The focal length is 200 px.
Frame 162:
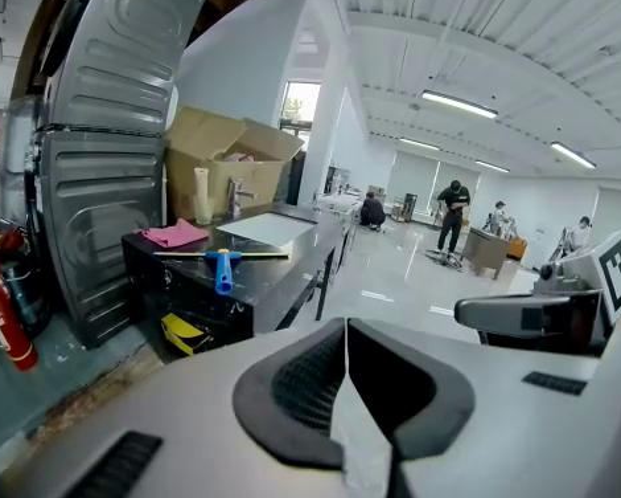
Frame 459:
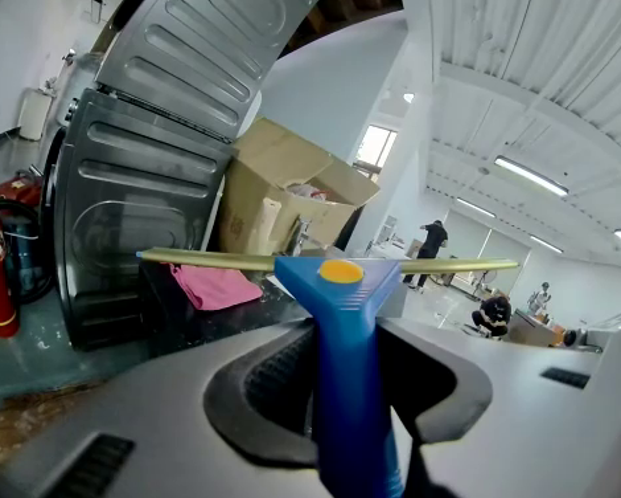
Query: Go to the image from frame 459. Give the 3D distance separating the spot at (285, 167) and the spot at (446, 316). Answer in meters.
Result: Estimated: 3.83 metres.
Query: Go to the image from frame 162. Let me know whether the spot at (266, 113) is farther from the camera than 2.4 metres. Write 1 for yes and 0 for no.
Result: 0
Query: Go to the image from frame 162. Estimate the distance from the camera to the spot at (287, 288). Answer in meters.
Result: It's roughly 0.53 metres from the lens.
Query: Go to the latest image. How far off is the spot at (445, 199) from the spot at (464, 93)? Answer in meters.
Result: Estimated: 3.29 metres.
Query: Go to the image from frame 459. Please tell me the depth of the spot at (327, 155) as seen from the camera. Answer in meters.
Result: Close to 0.70 metres.
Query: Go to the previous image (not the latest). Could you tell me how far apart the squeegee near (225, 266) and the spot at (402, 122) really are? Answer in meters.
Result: Close to 4.81 metres.
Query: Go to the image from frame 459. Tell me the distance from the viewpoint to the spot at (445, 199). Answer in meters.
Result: Its depth is about 4.17 metres.
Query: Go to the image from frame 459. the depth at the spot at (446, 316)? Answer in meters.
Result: The spot at (446, 316) sits about 3.08 metres away.
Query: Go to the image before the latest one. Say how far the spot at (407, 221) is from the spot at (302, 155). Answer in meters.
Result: That's roughly 3.27 metres.
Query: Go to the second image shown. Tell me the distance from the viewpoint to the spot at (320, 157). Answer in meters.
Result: Its depth is about 0.69 metres.
